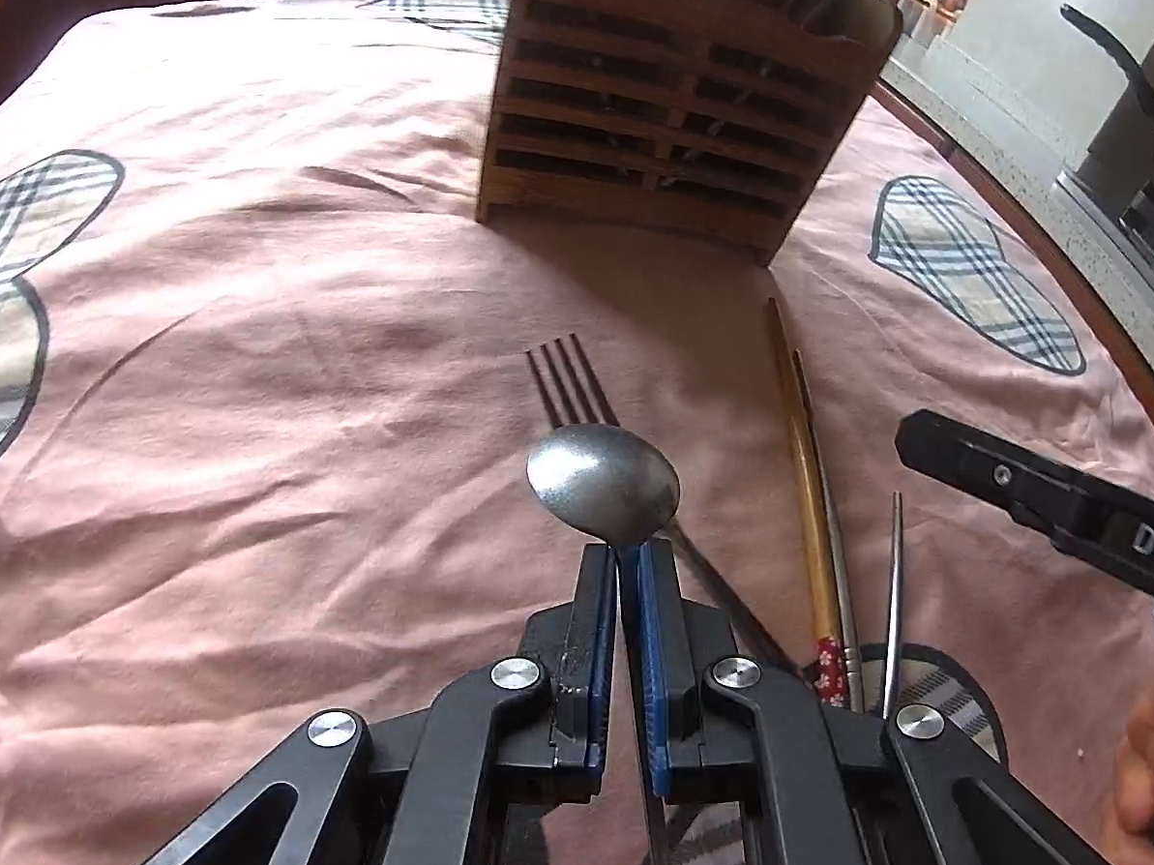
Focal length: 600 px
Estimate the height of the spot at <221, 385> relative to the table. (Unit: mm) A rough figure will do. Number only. 0
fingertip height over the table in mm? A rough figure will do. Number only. 24
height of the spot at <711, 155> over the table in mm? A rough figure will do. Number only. 44
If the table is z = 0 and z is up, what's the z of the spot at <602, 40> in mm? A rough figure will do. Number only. 82
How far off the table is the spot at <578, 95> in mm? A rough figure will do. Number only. 58
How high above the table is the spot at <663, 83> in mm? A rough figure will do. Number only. 71
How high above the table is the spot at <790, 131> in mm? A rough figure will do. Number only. 67
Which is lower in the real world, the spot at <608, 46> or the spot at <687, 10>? spot at <608, 46>
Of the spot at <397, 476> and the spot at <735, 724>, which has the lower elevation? spot at <397, 476>
